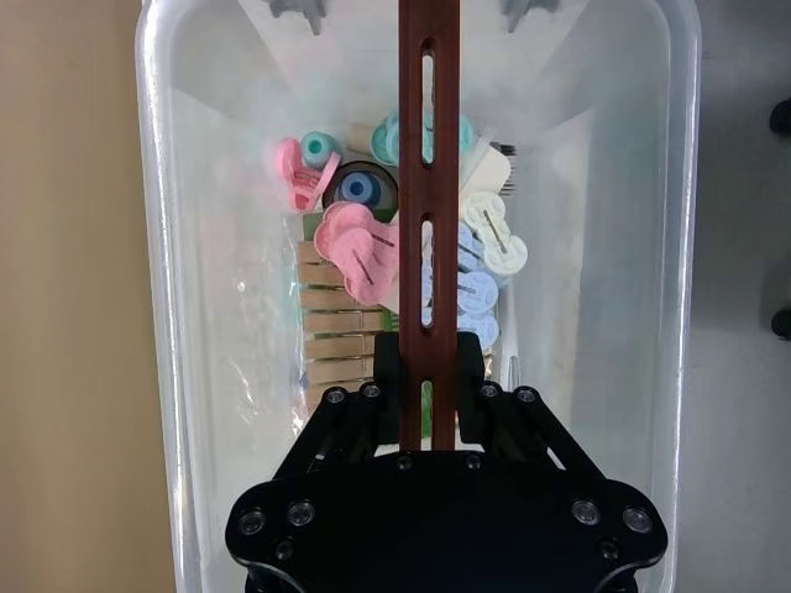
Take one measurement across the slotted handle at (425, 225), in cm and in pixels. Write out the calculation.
True size: about 1.8 cm
Endpoints: (401, 225), (457, 225)
Apparent size = 457 - 401 = 56 px
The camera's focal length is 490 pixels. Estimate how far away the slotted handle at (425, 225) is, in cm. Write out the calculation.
Distance from the camera = focal length * true size / apparent size = 490 * 1.8 / 56 = 15.8 cm
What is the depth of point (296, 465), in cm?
13.4
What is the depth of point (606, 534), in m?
0.104
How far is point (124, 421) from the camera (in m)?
0.418
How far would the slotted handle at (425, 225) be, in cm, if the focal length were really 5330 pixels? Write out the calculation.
Distance from the camera = focal length * true size / apparent size = 5330 * 1.8 / 56 = 171.3 cm
